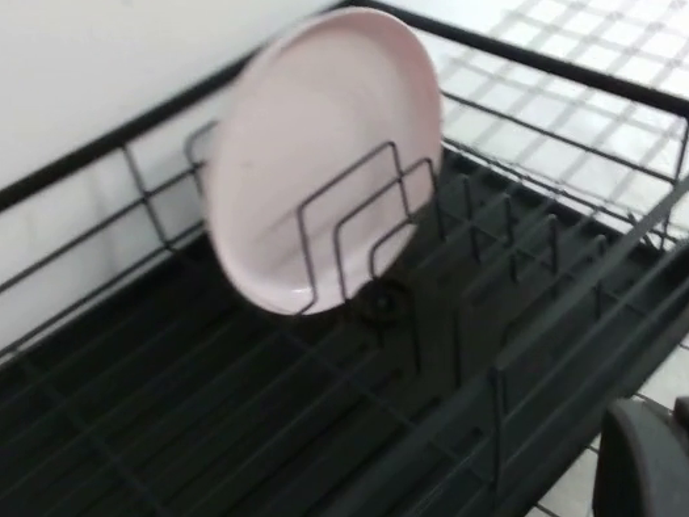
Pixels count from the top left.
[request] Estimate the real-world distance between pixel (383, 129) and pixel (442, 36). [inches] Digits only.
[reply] 3.5
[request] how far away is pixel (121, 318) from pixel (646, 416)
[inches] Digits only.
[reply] 19.0
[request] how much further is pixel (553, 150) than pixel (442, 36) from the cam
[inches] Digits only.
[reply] 4.2
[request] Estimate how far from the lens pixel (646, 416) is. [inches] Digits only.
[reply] 4.1
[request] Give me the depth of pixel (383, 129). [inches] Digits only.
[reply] 19.8
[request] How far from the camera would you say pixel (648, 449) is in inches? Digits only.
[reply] 3.7
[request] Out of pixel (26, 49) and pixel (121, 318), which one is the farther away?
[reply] pixel (121, 318)
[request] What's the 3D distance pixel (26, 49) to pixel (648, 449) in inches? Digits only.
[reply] 17.3
